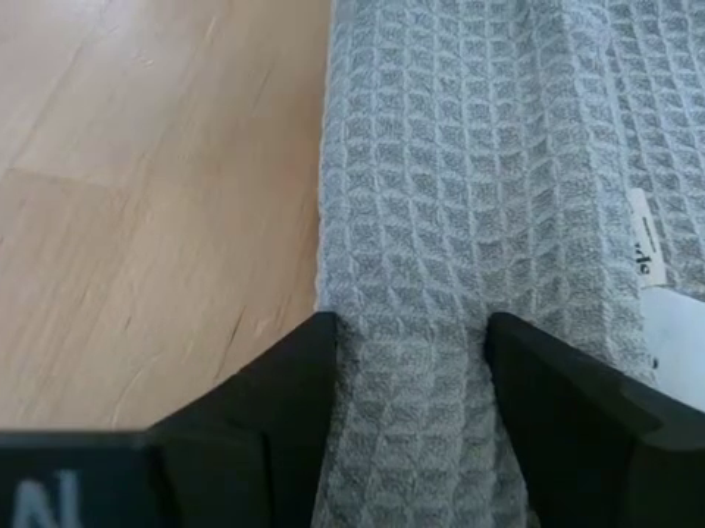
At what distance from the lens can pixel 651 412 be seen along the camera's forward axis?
0.203 ft

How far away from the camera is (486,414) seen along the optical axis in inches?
3.99

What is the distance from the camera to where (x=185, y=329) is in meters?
0.112

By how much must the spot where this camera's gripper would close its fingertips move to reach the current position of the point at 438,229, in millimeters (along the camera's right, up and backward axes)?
(8, 27, -7)

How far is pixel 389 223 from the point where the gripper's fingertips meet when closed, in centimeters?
2.9

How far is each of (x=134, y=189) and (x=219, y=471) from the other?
0.099 meters

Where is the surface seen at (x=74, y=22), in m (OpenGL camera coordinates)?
(-0.086, 0.075, -0.149)

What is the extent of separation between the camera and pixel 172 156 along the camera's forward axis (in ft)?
0.426

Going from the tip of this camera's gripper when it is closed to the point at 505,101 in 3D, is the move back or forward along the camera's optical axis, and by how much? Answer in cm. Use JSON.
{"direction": "forward", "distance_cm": 2.3}

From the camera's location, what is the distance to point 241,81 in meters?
0.138

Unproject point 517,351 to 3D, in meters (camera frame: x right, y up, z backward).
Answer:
(0.031, -0.016, -0.089)

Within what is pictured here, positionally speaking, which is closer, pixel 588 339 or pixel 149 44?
pixel 588 339

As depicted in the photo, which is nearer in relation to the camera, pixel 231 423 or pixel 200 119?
pixel 231 423

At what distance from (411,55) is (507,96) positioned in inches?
1.15

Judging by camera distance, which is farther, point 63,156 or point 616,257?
point 63,156

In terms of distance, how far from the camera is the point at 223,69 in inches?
5.49

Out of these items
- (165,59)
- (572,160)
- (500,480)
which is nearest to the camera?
(500,480)

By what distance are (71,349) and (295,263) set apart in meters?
0.056

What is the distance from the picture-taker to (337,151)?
0.400 feet

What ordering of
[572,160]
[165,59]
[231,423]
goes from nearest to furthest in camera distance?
[231,423] < [572,160] < [165,59]

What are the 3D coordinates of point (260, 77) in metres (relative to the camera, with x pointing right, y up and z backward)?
(-0.026, 0.054, -0.139)

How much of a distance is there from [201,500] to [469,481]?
6.9 centimetres

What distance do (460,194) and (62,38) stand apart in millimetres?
129

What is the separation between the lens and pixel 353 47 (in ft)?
0.445

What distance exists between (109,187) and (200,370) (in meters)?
0.057

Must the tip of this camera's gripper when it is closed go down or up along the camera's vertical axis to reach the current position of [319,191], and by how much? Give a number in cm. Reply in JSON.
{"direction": "up", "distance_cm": 3.7}

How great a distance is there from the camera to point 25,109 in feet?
0.453
